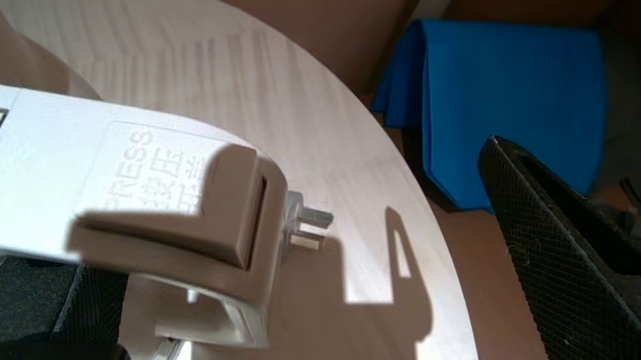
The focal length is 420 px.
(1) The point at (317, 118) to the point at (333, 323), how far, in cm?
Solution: approx. 13.2 centimetres
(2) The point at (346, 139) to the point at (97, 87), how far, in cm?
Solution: approx. 18.0 centimetres
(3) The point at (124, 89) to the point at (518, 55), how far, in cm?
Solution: approx. 49.2 centimetres
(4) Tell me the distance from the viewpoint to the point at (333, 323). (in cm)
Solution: approx. 23.2 centimetres
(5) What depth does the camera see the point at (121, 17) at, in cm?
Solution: approx. 31.4 centimetres
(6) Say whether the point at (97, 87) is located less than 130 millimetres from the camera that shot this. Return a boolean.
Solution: false
